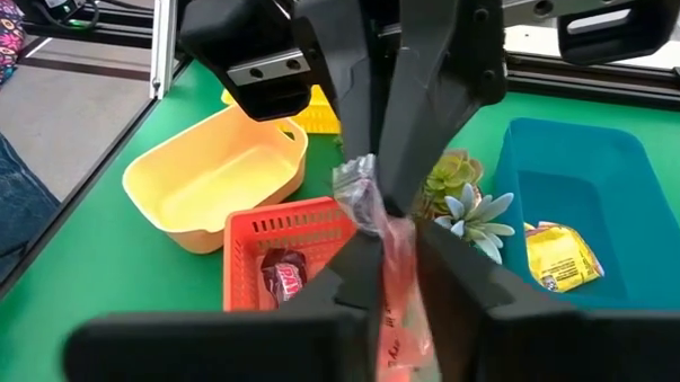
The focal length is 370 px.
To center the gripper on the dark brown candy bar at (284, 261), go left or right? left
Looking down from my wrist, is the yellow packet at (565, 267) off to my left? no
From the fingertips, how far forward (along the gripper axis) is the yellow packet at (565, 267)? 170 mm
Measured only along the gripper's pointing direction, how far away from the fingertips is the dark brown candy bar at (284, 261)? 165 mm
Point the gripper at the dark brown candy bar at (284, 261): going by the camera picture, up or down? down
